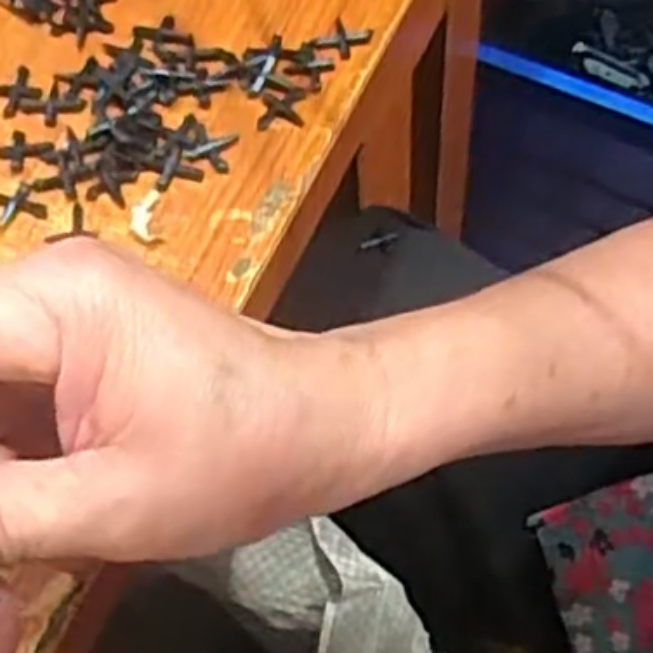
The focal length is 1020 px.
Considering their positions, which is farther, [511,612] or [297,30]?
[511,612]

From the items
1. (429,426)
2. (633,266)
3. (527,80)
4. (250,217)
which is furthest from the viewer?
(527,80)

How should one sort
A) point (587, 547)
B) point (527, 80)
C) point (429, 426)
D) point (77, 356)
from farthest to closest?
point (527, 80)
point (587, 547)
point (429, 426)
point (77, 356)

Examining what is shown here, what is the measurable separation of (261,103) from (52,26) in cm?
9.6

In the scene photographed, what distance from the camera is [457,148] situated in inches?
34.94

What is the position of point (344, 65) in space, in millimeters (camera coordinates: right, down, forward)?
(8, -104, 406)

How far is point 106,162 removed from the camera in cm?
38.3

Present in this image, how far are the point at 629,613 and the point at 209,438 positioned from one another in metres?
0.31

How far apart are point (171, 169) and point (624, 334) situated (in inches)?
7.05

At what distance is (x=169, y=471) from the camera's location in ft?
0.75

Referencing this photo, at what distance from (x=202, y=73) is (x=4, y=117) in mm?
76

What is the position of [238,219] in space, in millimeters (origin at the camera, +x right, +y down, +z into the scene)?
(-31, -38, 369)

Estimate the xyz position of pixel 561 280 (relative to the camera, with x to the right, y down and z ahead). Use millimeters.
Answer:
(70, -14, 300)

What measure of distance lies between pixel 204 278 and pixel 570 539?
232 mm

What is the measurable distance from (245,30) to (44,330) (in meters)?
0.23

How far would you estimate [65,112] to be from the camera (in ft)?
1.30

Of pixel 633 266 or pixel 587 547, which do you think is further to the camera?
pixel 587 547

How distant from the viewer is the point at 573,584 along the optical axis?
1.583 feet

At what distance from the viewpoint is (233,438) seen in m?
0.23

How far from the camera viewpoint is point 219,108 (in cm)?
39.7

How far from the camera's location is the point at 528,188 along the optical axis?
0.92 m

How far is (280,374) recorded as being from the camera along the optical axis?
0.798 feet

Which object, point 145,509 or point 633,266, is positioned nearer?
point 145,509
